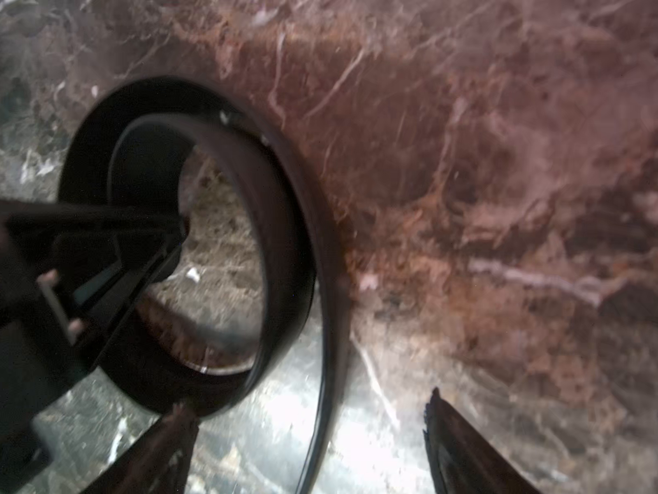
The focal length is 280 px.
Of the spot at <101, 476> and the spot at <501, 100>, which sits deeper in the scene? the spot at <501, 100>
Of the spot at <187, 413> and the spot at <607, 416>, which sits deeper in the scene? the spot at <607, 416>
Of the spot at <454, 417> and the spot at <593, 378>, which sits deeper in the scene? the spot at <593, 378>
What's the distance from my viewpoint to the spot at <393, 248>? 12.2 centimeters
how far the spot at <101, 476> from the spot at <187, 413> 2.6 centimeters
